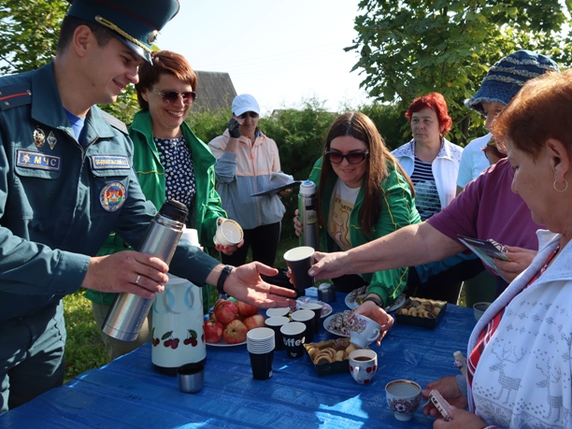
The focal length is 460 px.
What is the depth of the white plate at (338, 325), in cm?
240.5
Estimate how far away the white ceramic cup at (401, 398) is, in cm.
162.9
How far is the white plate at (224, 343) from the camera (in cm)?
225.2
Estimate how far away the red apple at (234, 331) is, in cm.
229.1
